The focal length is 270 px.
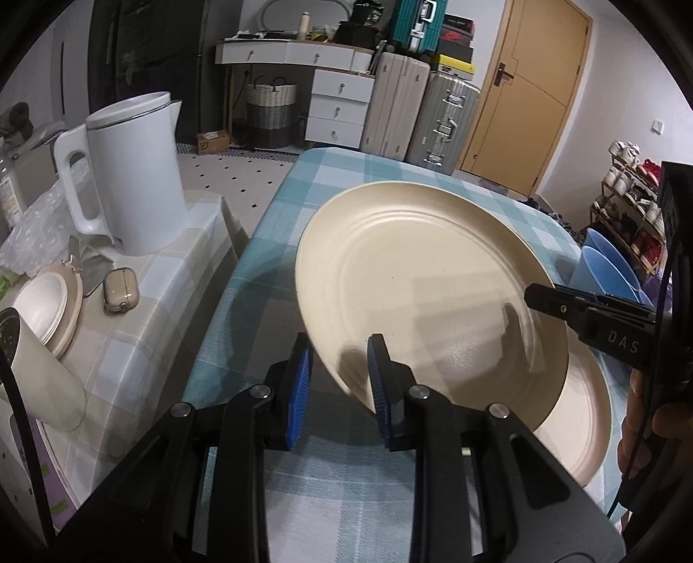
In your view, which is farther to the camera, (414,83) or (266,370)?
(414,83)

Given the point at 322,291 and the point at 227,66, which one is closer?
the point at 322,291

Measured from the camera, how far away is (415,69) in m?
1.362

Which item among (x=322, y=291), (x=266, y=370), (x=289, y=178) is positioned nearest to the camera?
(x=322, y=291)

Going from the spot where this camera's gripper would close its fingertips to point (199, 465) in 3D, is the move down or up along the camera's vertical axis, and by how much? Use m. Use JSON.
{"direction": "down", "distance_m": 0.021}

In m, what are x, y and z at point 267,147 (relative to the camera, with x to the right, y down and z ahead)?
(-0.569, -0.994, 1.906)

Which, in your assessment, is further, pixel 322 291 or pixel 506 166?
pixel 506 166

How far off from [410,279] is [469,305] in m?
0.056

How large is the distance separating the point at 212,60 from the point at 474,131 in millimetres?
2477

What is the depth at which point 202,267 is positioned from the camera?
0.475 meters

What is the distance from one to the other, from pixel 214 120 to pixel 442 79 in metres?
1.848

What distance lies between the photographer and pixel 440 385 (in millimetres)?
153

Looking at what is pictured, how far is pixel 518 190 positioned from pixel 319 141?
229.6 cm

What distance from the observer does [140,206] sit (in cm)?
33.7

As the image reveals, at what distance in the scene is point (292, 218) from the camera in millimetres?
361

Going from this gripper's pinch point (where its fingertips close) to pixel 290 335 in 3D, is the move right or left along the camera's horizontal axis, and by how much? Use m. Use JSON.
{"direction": "left", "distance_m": 0.043}

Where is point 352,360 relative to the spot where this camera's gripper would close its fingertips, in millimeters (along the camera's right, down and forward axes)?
(8, 16, 14)

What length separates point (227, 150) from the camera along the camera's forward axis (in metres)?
1.820

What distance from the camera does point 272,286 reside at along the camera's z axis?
0.269m

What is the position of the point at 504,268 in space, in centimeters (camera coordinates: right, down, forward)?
(16.5, -0.3, 22.7)

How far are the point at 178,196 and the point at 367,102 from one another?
1.658m

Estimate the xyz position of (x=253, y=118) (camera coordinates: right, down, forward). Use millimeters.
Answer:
(-671, -1201, 1759)

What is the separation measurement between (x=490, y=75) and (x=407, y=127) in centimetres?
122.4

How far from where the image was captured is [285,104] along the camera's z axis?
1703 mm

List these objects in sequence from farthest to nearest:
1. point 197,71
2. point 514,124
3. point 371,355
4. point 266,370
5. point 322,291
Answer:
point 514,124 → point 197,71 → point 266,370 → point 322,291 → point 371,355

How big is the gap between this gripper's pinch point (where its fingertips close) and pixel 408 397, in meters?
0.060

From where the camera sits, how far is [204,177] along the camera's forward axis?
4.852ft
